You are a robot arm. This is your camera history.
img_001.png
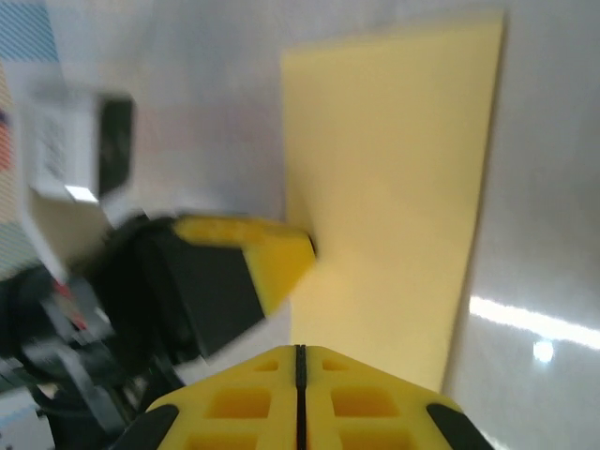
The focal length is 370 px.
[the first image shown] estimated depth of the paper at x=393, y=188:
137 mm
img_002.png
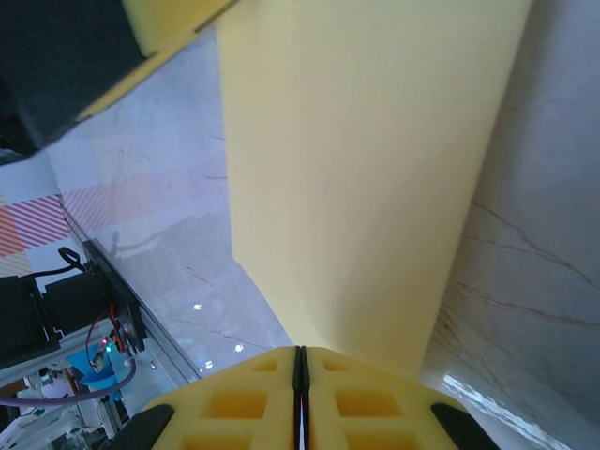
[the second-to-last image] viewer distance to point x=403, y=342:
152 mm
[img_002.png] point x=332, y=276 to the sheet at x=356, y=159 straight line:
39 mm
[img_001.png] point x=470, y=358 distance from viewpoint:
128 mm
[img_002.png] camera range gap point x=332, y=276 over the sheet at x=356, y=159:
22 mm
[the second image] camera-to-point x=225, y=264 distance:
174 mm
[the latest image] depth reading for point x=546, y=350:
70 mm
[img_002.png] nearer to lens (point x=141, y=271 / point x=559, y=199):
Point x=559, y=199
